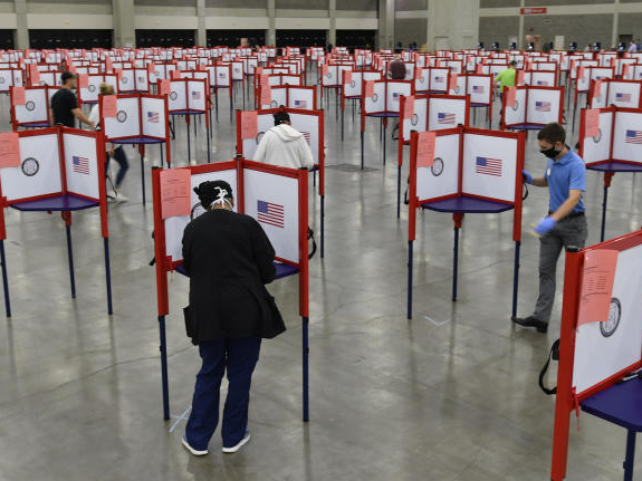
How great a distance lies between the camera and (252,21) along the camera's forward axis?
191ft

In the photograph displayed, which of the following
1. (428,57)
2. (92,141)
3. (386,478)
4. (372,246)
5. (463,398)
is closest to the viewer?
(386,478)

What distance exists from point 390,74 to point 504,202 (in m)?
14.1

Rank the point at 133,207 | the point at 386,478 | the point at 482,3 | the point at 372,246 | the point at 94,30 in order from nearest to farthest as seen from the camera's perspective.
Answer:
the point at 386,478 → the point at 372,246 → the point at 133,207 → the point at 94,30 → the point at 482,3

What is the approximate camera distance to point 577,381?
331 cm

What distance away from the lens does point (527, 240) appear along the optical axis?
10.1 meters

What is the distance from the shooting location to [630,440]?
386cm

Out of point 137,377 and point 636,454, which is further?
point 137,377

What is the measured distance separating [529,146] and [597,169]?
29.5 feet

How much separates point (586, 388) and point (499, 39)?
60934 mm

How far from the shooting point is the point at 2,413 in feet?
18.8

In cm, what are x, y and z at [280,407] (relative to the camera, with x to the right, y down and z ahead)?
(-29, 124, 574)

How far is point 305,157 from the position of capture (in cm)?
871

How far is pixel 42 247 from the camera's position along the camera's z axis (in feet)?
32.9

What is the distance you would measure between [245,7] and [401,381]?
180ft

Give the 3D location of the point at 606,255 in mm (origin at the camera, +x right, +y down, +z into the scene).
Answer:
(1205, 61, 3186)

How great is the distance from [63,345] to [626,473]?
4905mm

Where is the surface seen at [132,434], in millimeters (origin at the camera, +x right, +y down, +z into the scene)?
(-1288, 1330, 5392)

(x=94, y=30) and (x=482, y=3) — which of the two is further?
(x=482, y=3)

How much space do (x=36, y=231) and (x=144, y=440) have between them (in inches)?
247

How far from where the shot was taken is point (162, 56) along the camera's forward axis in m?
35.0

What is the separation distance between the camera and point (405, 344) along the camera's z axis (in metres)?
6.83
